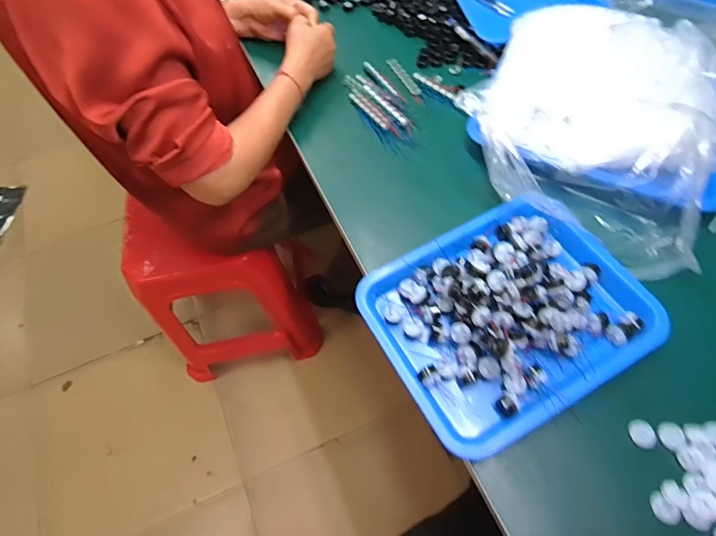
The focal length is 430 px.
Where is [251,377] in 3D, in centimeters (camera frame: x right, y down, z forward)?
(-31.0, 31.7, 125.3)

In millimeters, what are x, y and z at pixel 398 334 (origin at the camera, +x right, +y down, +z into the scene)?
(46, 76, 494)

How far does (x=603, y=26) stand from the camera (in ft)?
1.923

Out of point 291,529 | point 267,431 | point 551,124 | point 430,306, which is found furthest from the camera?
point 267,431

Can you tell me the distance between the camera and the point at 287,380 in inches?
50.07

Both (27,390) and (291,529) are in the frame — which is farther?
(27,390)

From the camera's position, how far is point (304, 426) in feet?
4.042

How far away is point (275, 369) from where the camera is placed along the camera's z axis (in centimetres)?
127.6

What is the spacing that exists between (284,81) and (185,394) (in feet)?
3.165

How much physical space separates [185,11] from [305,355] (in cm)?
94.4

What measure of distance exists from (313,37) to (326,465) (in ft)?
3.185

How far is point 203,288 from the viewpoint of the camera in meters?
0.999

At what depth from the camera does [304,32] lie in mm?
672

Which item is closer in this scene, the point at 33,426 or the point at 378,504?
the point at 378,504

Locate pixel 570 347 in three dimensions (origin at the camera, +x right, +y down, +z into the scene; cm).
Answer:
(22.6, 8.5, 45.8)

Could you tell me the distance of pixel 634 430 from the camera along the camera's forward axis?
43.3cm

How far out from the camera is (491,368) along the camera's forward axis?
1.498 feet

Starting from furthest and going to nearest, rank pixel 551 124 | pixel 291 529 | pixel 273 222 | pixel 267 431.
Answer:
pixel 267 431 > pixel 291 529 > pixel 273 222 > pixel 551 124

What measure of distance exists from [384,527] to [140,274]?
851 millimetres

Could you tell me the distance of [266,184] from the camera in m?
0.760

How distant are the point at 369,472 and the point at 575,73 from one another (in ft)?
3.340

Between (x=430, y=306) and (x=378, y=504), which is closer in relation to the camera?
(x=430, y=306)

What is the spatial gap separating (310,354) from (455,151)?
83.7 centimetres
